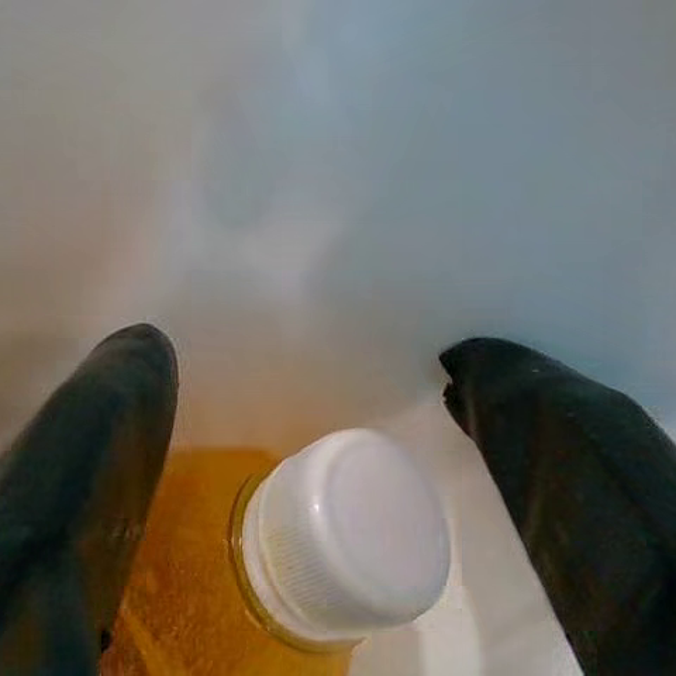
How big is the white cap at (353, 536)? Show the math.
Physical size ≈ 3.1 cm
Edges: (257, 595), (431, 490)
Size in pixels = √((431 - 257)² + (595 - 490)²) = 203 px
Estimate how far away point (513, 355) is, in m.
0.084
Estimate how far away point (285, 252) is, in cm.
9.7
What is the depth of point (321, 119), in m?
0.087
